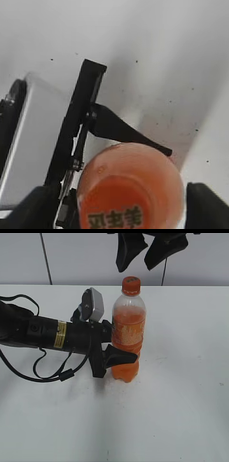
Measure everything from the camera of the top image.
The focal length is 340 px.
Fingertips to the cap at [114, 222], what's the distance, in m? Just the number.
0.011

